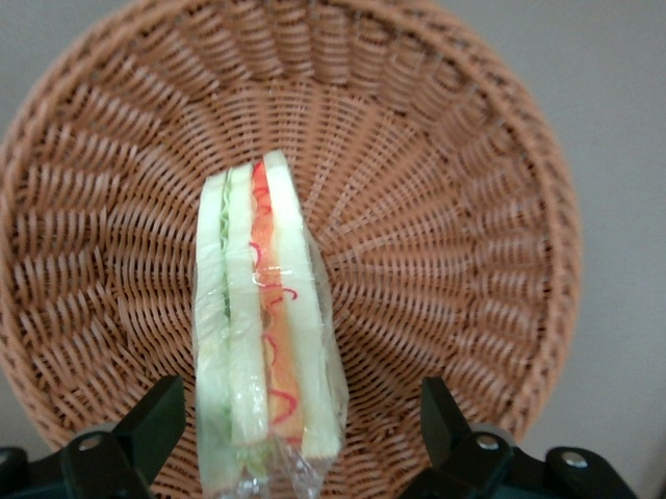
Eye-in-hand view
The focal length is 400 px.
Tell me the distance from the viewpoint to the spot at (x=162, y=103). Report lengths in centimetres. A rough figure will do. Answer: Around 22cm
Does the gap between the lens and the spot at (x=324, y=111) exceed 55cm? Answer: Nope
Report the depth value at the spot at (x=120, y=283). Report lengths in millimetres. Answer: Around 239mm
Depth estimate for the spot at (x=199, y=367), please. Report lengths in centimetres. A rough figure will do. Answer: Around 15cm
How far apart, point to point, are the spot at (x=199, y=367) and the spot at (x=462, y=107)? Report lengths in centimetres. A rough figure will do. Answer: Around 17cm
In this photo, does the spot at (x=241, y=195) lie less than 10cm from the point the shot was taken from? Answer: Nope
